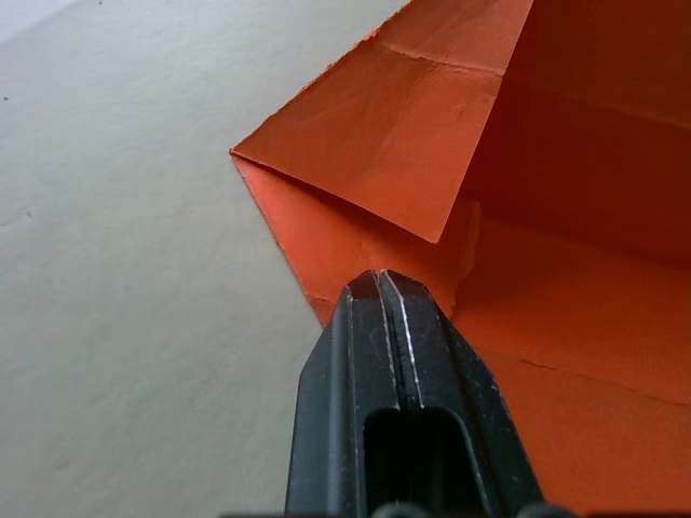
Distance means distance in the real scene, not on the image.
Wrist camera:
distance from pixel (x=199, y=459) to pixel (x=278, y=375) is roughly 23 mm
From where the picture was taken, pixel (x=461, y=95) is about 104 mm away.
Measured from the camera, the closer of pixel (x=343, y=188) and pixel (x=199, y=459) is pixel (x=199, y=459).
